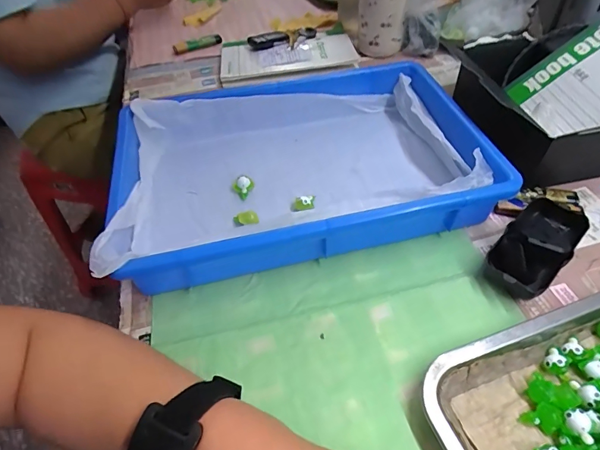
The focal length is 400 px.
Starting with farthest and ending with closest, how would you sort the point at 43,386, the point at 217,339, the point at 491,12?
the point at 491,12
the point at 217,339
the point at 43,386

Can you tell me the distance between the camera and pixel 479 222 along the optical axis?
38.9 cm

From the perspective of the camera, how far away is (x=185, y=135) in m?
0.494

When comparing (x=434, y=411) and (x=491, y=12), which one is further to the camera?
(x=491, y=12)

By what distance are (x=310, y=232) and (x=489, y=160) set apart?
7.29 inches

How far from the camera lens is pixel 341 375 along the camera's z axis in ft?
0.988

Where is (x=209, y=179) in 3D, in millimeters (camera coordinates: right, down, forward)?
(-105, -53, 459)

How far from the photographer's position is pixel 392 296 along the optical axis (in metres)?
0.343

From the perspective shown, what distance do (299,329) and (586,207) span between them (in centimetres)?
31.2

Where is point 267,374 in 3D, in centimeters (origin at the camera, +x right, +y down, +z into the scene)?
(-2.5, 11.5, 30.4)

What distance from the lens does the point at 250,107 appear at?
0.492 m

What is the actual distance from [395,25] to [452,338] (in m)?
0.431

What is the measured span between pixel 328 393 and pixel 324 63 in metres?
0.462

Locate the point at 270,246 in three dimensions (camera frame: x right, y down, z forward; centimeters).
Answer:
(-2.4, 1.8, 32.6)

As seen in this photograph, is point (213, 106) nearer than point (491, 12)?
Yes

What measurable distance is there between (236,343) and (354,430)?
0.111m

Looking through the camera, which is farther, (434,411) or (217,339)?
(217,339)

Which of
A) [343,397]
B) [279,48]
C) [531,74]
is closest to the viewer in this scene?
[343,397]

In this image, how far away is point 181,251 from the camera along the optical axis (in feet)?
1.031

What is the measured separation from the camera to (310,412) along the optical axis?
0.286 m

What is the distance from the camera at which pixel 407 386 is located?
0.953ft

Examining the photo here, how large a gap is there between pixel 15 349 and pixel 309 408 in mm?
202

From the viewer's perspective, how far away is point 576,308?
0.303m
